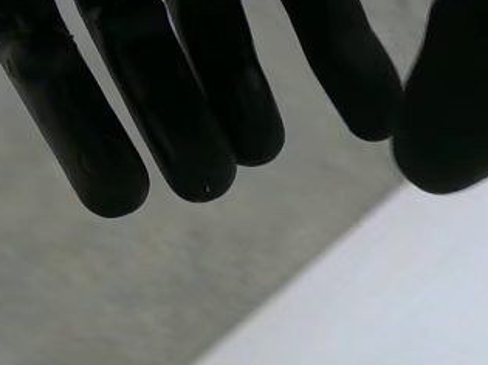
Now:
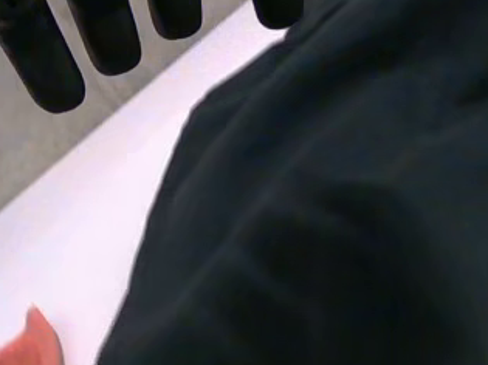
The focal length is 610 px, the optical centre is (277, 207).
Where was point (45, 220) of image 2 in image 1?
[352, 314]
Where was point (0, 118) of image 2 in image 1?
[285, 191]
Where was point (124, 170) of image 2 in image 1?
[455, 262]
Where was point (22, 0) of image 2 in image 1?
on the gripper
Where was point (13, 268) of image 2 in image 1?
out of view
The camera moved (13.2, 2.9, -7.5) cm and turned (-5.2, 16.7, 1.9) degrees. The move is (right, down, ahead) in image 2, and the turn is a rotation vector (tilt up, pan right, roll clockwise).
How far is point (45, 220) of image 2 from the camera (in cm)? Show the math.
Same point in image 1: (352, 314)
Lens distortion: small
Without the rotation = (352, 314) rotated by (5.2, -16.7, -1.9) degrees = (176, 258)
Parallax in x = 176 - 45 = 131 px
Pixels from centre = 176 - 277 = -101 px
Depth = (focal length · move right - pixels from centre · move ahead) / parallax = (610 · 13.2 - (-101) · (-7.5)) / 131 = (8052 - 757.5) / 131 = 7294.5 / 131 = 55.7 cm
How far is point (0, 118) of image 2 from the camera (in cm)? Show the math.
Same point in image 1: (285, 191)
Lens distortion: small
Without the rotation = (285, 191) rotated by (5.2, -16.7, -1.9) degrees = (100, 136)
Parallax in x = 100 - 0 = 100 px
Pixels from centre = 100 - 277 = -177 px
Depth = (focal length · move right - pixels from centre · move ahead) / parallax = (610 · 13.2 - (-177) · (-7.5)) / 100 = (8052 - 1327.5) / 100 = 6724.5 / 100 = 67.2 cm
